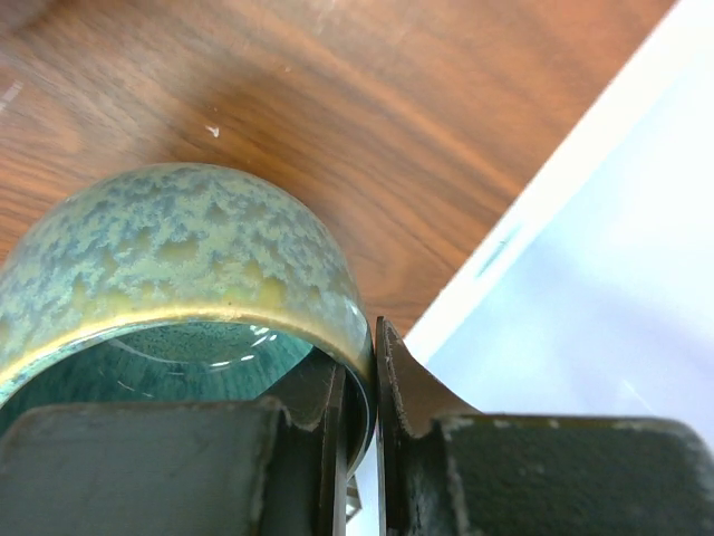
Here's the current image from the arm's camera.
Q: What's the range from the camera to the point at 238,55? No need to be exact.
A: Approx. 7 inches.
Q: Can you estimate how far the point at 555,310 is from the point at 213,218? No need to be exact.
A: Approx. 8 inches.
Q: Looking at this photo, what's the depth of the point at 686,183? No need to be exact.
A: Approx. 9 inches.
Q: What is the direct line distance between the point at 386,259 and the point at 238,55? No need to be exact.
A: Approx. 5 inches.
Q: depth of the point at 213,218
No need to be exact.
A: Approx. 4 inches.
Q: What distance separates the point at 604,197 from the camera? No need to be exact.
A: Approx. 10 inches.
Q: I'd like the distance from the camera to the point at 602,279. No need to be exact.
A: Approx. 9 inches.
